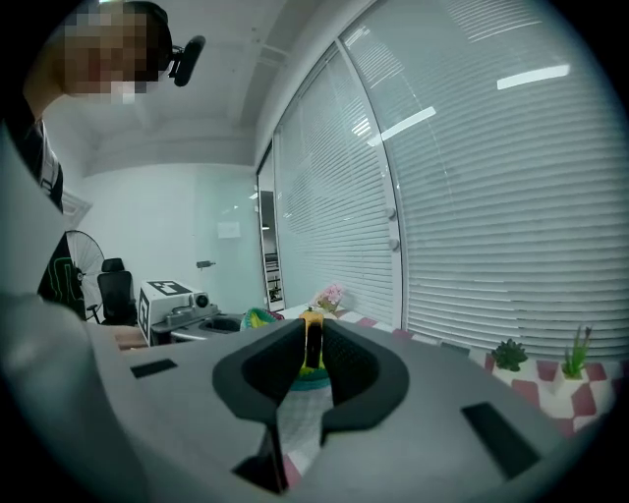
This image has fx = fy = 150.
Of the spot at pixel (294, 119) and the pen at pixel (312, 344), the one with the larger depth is the spot at pixel (294, 119).
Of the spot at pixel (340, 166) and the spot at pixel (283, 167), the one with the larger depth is the spot at pixel (283, 167).
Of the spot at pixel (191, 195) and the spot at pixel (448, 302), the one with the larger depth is the spot at pixel (191, 195).
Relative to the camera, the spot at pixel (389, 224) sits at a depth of 431 mm.
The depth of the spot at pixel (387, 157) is 414 mm.
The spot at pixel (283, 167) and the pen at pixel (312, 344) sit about 1344 mm from each other.
